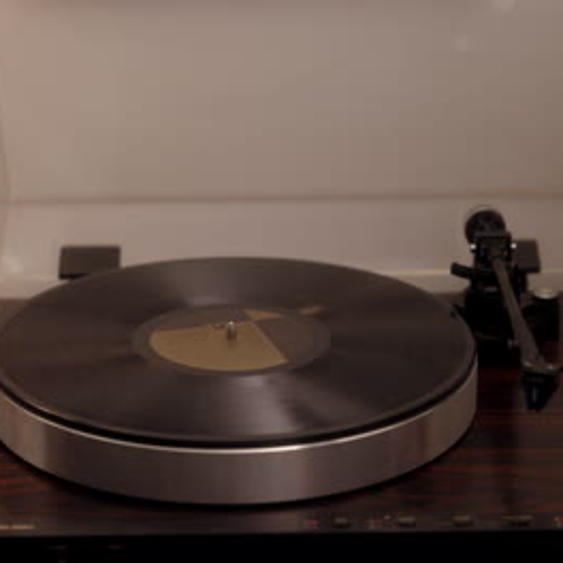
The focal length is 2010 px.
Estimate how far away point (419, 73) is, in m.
1.38
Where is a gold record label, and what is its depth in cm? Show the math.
Position in the image: (233, 338)
Edge pixels: (146, 340), (327, 338)
Size in pixels = sqrt((327 - 146)^2 + (340 - 338)^2) = 181 px
True size: about 11.3 cm
Distance = focal length * true size / size in pixels = 2010 * 11.3 / 181 = 125.5 cm
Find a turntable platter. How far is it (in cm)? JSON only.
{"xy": [231, 378], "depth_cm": 117.8}
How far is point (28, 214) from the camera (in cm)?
141.9
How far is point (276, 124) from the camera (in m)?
1.40
